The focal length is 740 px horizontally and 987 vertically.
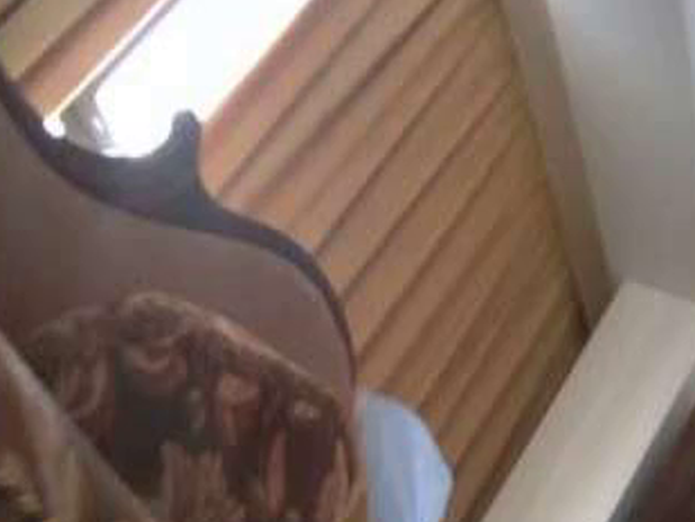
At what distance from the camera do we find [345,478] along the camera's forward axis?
1.68 metres

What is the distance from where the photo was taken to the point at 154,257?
5.152 feet

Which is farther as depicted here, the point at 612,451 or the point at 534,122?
the point at 534,122

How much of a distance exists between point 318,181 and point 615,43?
109.1 cm

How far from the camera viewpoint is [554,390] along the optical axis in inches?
141.00

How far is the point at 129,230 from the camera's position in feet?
5.07

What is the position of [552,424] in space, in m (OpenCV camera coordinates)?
(0.817, 0.488, 2.855)

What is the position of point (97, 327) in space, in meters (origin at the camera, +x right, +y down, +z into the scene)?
(-0.407, 0.083, 1.210)

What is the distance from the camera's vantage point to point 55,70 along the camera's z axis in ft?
6.29

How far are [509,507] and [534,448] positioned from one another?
0.21m

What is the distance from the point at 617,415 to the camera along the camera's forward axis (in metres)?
2.75

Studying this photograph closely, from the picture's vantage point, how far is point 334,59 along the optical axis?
253.7cm

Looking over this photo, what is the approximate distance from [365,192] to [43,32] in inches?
46.49

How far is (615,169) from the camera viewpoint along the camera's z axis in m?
2.86

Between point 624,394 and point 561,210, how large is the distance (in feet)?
2.60

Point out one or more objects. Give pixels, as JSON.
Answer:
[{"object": "bag", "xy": [408, 473]}]

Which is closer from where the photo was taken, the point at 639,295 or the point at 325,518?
the point at 325,518

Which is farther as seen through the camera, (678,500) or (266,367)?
(678,500)
